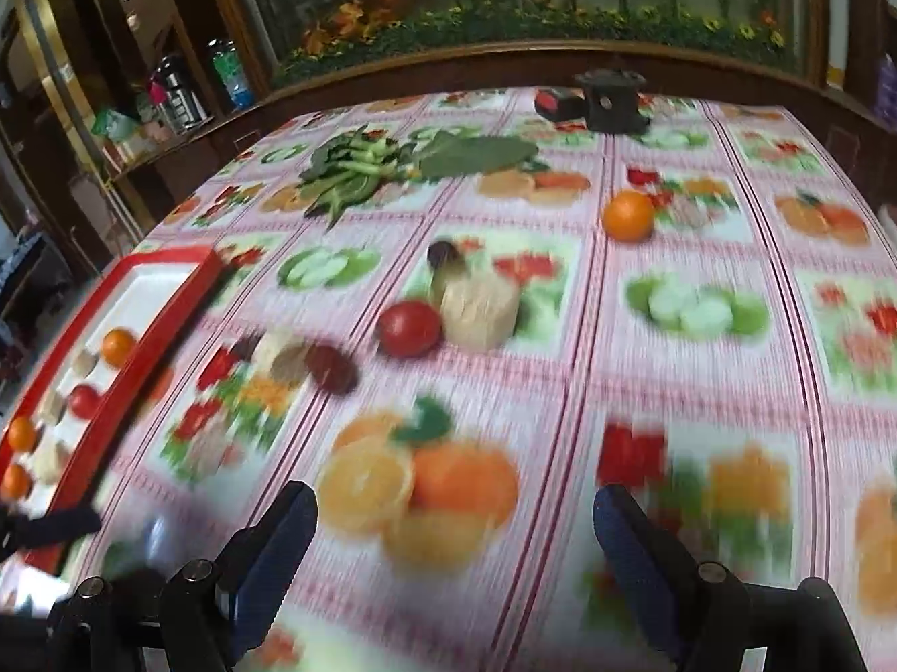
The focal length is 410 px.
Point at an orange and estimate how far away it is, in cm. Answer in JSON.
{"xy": [630, 212], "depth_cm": 21.2}
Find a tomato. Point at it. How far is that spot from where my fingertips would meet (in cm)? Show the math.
Where the fingertips would meet: pixel (454, 489), depth ≈ 12.9 cm
Tomato: pixel (411, 326), depth ≈ 18.9 cm
Ahead = object depth − fingertip depth = 18.9 − 12.9 = 6.0 cm
Right of the fingertips ≈ -1.9 cm
Down from the fingertips ≈ -5.9 cm
Distance = √(ahead² + right² + down²) = √(6.0² + (-1.9)² + (-5.9)²) = 8.6 cm
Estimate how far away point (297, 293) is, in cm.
26.2
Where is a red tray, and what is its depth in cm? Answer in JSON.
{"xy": [191, 293], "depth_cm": 26.7}
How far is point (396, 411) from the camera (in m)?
0.192
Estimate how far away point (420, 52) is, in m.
0.939
